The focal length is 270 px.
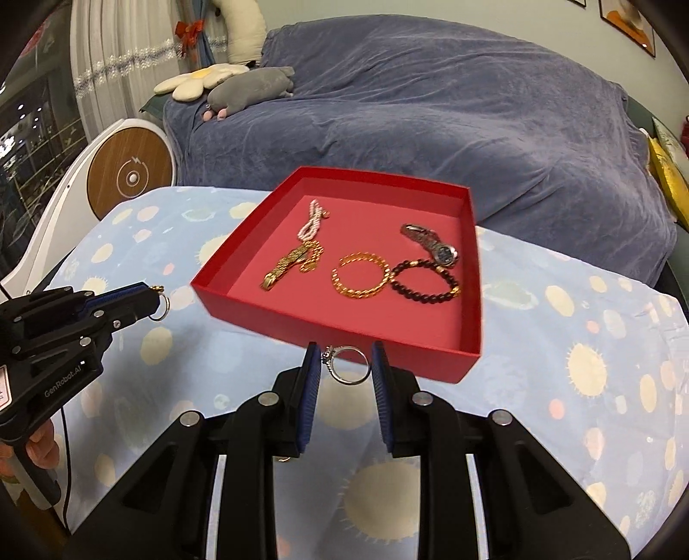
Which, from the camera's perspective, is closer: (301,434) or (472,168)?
(301,434)

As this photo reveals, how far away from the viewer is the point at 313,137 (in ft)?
2.514

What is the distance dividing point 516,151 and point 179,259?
0.852 meters

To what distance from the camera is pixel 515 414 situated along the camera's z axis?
16.1 cm

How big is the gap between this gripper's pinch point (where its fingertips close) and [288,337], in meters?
0.094

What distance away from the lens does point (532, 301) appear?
0.236m

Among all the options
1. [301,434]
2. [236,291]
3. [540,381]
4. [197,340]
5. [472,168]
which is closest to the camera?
[301,434]

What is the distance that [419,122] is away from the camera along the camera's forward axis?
683 millimetres

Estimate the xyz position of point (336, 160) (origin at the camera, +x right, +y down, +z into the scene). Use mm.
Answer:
(-25, -375, 779)

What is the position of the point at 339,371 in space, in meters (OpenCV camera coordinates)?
(-0.004, 0.073, 0.202)

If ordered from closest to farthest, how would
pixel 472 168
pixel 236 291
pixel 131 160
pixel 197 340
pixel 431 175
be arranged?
pixel 197 340, pixel 236 291, pixel 472 168, pixel 431 175, pixel 131 160

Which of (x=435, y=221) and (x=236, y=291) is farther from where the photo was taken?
(x=435, y=221)

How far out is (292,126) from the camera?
2.554 ft

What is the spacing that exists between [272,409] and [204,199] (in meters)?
0.448

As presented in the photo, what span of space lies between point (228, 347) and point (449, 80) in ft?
3.836

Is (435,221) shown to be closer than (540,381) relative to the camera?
No

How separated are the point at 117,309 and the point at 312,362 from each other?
12.2cm

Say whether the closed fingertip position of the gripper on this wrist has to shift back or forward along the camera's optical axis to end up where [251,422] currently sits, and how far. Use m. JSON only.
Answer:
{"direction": "back", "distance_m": 0.062}

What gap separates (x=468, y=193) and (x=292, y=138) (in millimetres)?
700

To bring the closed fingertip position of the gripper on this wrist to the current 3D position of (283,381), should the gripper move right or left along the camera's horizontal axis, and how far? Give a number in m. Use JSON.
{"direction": "left", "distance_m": 0.024}

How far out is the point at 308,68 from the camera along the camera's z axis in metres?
1.053

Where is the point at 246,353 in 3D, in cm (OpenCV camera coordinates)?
(-8.6, 6.5, 21.5)

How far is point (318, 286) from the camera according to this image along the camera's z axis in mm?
266

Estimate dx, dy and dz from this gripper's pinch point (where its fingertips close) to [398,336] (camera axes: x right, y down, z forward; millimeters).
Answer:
(45, 12, 93)

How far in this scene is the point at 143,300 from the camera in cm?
13.3

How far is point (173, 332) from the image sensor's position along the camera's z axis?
0.748 feet

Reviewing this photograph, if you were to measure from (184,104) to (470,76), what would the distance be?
1.257m
